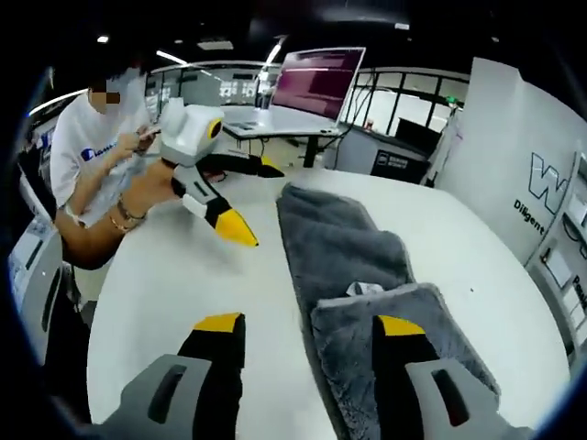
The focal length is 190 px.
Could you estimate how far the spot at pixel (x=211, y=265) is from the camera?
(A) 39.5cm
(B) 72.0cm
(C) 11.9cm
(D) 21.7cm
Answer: D
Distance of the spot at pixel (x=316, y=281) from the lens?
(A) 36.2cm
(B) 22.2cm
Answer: B
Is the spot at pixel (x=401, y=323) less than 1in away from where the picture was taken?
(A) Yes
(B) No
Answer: B
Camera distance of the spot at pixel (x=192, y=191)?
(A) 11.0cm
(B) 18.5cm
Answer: B
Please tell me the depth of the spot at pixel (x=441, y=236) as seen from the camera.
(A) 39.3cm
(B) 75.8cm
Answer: A
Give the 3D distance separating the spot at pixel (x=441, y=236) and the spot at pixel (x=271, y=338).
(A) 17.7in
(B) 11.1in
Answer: A
